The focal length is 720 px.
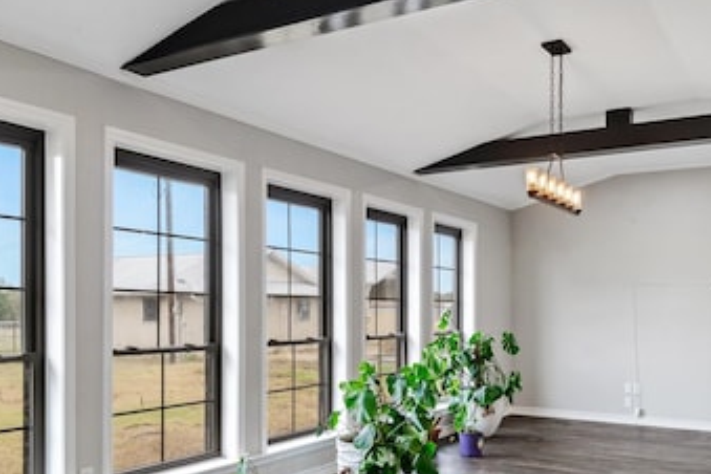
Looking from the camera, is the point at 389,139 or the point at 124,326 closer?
the point at 124,326

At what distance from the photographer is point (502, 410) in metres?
8.22

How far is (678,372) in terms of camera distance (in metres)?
7.48

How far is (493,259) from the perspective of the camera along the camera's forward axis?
8346 mm

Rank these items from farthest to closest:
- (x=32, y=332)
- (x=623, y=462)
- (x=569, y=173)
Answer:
1. (x=569, y=173)
2. (x=623, y=462)
3. (x=32, y=332)

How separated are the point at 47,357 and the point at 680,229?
6417 mm

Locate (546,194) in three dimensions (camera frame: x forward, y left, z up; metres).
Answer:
(5.28, -1.43, 0.31)

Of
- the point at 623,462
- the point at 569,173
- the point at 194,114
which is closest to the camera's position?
the point at 194,114

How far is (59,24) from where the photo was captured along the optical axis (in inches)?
145

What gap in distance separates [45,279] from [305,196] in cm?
229

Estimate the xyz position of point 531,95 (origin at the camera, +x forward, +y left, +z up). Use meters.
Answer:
(5.55, -1.37, 1.07)

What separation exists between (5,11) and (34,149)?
714mm

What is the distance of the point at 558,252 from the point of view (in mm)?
8390

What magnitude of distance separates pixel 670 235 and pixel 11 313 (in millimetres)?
6498

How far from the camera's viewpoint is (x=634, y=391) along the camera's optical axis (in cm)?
773

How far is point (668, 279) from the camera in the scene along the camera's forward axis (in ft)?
25.1

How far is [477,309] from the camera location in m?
7.90

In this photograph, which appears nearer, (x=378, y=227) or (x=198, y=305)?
(x=198, y=305)

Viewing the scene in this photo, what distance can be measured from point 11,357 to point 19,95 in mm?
1293

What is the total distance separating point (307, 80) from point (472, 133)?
6.20 feet

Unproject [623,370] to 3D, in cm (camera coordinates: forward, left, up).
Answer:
(783, -308, -152)

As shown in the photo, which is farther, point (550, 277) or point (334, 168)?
point (550, 277)

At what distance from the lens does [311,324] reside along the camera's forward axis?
5.72m
